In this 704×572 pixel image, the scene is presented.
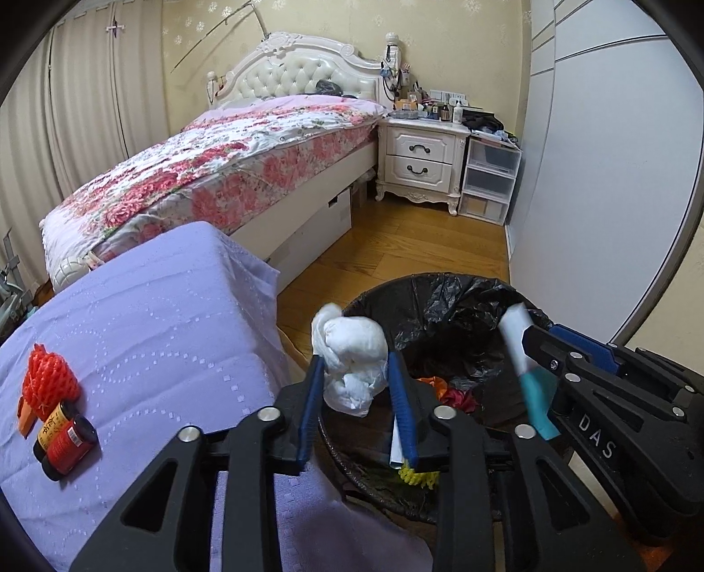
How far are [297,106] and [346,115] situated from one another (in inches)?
18.84

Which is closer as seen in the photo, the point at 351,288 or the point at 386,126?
the point at 351,288

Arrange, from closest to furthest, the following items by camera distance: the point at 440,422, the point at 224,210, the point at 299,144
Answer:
the point at 440,422
the point at 224,210
the point at 299,144

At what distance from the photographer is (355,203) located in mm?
1576

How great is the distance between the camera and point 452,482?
4.7cm

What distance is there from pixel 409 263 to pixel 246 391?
3.808ft

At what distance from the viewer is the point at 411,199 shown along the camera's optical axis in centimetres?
162.1

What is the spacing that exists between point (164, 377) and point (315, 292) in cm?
97.6

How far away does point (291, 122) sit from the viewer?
89.1 cm

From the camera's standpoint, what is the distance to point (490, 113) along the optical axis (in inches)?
49.00

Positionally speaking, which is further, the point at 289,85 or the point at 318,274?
the point at 289,85

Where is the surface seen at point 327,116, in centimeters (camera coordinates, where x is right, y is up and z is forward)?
(-12.8, 81.6, 103.0)

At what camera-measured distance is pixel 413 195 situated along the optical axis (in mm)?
1588

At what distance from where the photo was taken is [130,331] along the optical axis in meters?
0.165

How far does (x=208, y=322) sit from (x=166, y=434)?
0.087m

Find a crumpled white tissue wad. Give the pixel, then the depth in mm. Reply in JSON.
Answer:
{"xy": [352, 357], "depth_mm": 112}

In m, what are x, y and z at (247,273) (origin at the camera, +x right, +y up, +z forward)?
(-0.136, 0.028, 0.320)

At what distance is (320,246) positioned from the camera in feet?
4.100
